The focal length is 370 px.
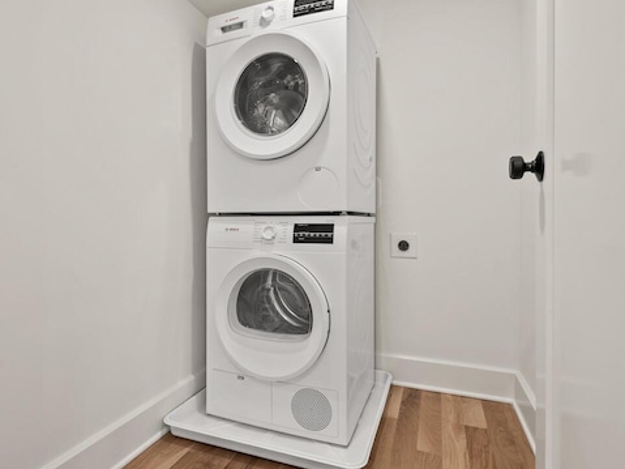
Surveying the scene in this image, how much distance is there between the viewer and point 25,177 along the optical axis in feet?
3.12

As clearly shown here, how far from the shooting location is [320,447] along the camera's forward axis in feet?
4.34

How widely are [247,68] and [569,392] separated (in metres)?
1.43

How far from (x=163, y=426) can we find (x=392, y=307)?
1.20m

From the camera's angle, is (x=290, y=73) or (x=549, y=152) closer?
(x=549, y=152)

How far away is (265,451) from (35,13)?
1556 mm

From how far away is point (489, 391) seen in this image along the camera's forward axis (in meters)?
1.83

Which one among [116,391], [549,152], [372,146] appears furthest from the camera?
[372,146]

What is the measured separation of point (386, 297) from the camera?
6.47 feet

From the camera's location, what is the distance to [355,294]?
146cm

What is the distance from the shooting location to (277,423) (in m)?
1.41

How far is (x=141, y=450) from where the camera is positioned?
1.34 m

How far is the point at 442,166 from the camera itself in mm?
1873

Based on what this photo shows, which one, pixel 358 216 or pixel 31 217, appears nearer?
pixel 31 217

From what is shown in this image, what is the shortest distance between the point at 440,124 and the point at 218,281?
130 cm

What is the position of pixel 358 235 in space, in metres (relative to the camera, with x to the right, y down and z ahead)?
(0.17, 0.00, 1.49)

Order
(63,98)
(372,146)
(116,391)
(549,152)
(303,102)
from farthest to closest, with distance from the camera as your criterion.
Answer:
(372,146)
(303,102)
(116,391)
(63,98)
(549,152)

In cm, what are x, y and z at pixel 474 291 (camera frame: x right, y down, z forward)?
(76, 27, 184)

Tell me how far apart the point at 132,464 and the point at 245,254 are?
84cm

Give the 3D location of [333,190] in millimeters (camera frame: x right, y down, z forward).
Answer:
(72, -163, 1367)

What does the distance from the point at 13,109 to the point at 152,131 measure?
54cm

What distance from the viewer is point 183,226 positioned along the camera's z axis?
5.35ft

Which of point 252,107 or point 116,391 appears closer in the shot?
point 116,391
